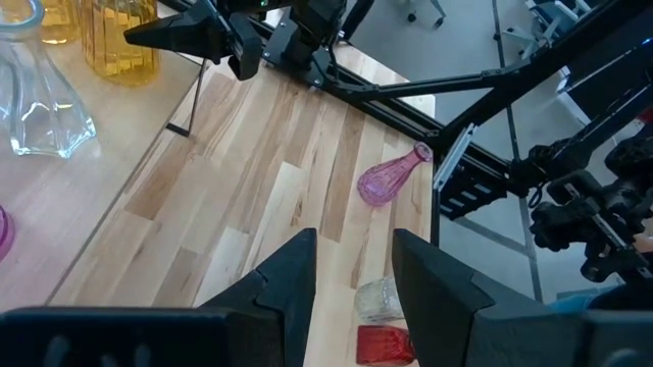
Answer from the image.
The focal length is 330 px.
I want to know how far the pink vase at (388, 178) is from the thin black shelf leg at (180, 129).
Around 13.5 inches.

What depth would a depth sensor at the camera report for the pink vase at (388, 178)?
Close to 22.6 inches.

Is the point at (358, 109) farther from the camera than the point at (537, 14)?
nope

